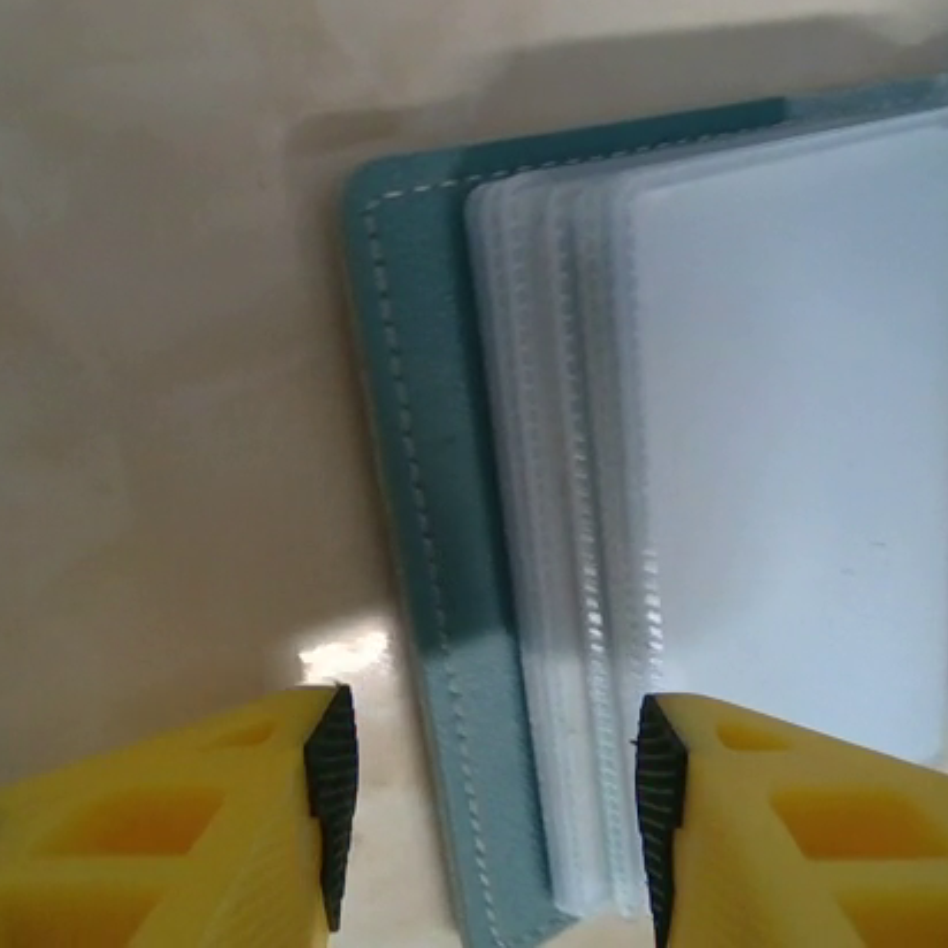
Where does the teal cover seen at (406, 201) sit relative to the end effector, in its frame, along all three axes? Answer: left: 0.9 centimetres, up: 5.0 centimetres, forward: 2.1 centimetres
